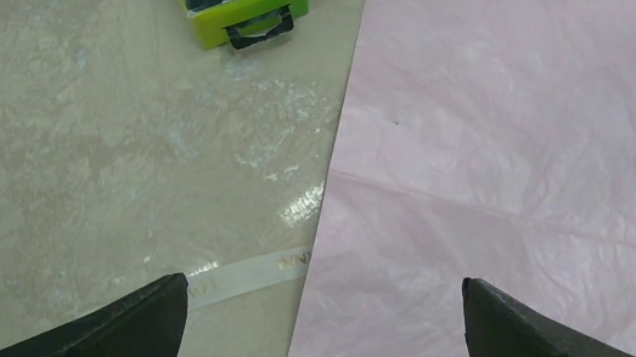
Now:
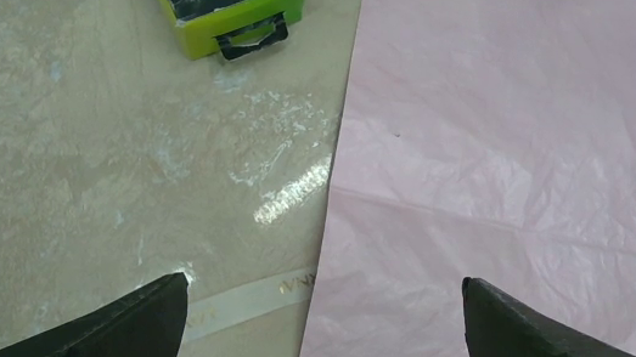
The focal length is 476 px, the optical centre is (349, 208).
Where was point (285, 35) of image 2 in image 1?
[291, 27]
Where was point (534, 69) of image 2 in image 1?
[536, 62]
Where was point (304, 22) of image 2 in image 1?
[310, 15]
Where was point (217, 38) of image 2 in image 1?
[226, 29]
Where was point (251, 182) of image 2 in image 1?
[255, 164]
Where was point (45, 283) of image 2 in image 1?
[65, 250]
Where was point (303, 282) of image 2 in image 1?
[300, 259]
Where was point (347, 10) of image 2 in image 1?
[352, 4]
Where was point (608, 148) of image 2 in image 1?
[610, 141]
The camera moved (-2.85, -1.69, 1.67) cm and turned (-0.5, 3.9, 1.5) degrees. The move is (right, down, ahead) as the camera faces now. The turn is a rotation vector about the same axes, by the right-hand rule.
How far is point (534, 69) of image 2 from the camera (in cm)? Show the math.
Match in image 1: (536, 62)
Lens distortion: small
With the camera's turn undone = (536, 62) rotated by (0.5, -3.9, -1.5) degrees = (496, 57)
Parallax in x = 496 - 534 = -38 px
Pixels from centre = 496 - 349 = 147 px
Depth = (focal length * move right - pixels from centre * move ahead) / parallax = (476 * (-2.85) - 147 * 1.67) / (-38) = (-1356.6 - 245.49) / (-38) = -1602.09 / (-38) = 42.2 cm
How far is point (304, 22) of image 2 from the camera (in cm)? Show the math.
Match in image 1: (310, 15)
Lens distortion: small
With the camera's turn undone = (310, 15) rotated by (0.5, -3.9, -1.5) degrees = (272, 10)
Parallax in x = 272 - 304 = -32 px
Pixels from centre = 272 - 349 = -77 px
Depth = (focal length * move right - pixels from centre * move ahead) / parallax = (476 * (-2.85) - (-77) * 1.67) / (-32) = (-1356.6 - (-128.59)) / (-32) = -1228.01 / (-32) = 38.4 cm
